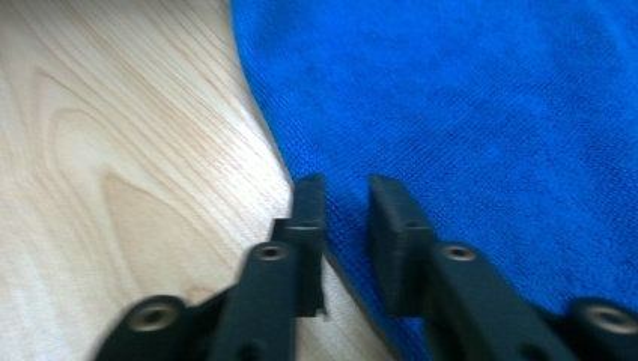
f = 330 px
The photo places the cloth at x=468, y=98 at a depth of 14.0 cm.
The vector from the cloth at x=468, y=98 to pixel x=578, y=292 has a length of 8.4 cm.
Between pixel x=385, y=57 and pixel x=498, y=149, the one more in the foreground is pixel x=498, y=149.
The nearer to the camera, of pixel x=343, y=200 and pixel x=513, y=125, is pixel x=343, y=200.
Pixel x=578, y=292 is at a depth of 8.6 cm.
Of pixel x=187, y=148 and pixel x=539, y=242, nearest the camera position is pixel x=539, y=242.
